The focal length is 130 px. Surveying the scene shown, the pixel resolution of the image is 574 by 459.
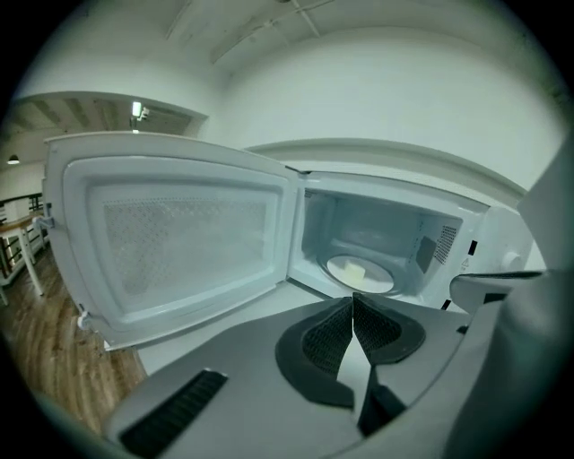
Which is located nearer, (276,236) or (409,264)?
(276,236)

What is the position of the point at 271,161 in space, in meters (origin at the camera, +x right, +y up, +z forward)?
(-0.030, 0.103, 0.195)

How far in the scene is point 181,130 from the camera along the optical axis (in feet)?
8.21

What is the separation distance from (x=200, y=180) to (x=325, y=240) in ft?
1.42

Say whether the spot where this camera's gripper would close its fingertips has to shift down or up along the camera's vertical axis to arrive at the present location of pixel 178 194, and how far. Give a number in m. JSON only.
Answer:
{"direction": "up", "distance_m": 0.092}

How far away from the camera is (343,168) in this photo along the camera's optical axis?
110.9 cm

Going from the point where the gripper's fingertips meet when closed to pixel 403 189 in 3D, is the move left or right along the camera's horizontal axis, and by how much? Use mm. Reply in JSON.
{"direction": "right", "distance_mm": 162}

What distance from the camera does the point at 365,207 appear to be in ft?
1.43

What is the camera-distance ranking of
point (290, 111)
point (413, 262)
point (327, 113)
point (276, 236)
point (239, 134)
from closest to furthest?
point (276, 236)
point (413, 262)
point (327, 113)
point (290, 111)
point (239, 134)

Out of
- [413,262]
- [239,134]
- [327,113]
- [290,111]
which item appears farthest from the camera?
[239,134]

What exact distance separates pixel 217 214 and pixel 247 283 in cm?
13.3

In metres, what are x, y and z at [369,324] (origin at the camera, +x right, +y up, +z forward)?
(0.054, -0.065, 0.073)

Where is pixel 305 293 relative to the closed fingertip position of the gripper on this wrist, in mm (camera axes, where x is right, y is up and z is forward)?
(26, -97, 186)

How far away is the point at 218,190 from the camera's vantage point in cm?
15.7

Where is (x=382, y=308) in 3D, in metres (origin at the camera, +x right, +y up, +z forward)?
(0.057, -0.049, 0.067)

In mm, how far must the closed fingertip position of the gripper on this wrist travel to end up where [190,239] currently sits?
143

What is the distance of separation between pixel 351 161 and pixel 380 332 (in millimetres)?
1289

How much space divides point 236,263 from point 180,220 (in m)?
0.11

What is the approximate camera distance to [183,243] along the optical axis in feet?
0.46

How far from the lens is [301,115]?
106.5 centimetres

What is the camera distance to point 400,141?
28.68 inches

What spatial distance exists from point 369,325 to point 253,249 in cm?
19.7

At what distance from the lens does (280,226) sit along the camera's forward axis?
10.00 inches

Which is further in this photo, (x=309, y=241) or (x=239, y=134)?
(x=239, y=134)

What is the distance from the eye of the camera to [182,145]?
0.344 feet

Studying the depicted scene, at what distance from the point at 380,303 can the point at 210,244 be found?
197 mm

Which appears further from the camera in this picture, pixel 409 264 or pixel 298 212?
pixel 409 264
